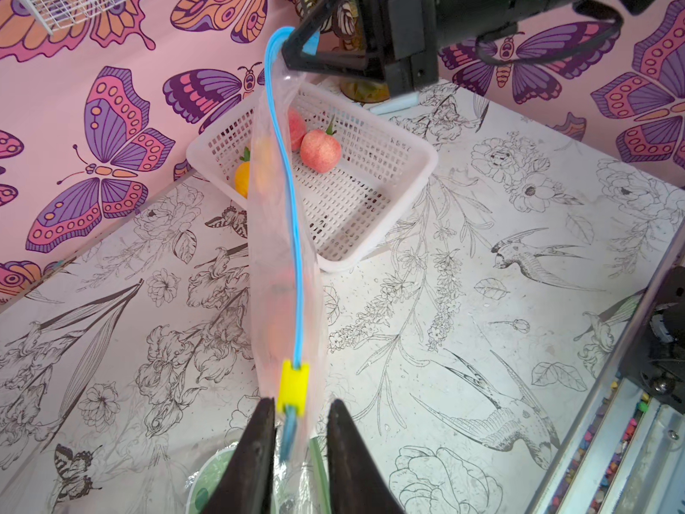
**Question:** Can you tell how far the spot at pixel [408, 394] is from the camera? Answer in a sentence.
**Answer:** The camera is 0.406 m from the spot at pixel [408, 394].

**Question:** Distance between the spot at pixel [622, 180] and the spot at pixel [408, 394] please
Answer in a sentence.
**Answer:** It's about 0.530 m.

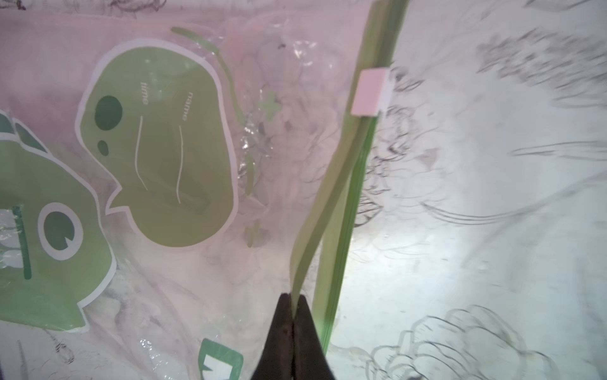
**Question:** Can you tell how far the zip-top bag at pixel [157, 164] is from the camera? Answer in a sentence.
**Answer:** The camera is 0.168 m from the zip-top bag at pixel [157, 164].

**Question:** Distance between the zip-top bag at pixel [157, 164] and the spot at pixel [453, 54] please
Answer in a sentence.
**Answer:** It's about 0.216 m.

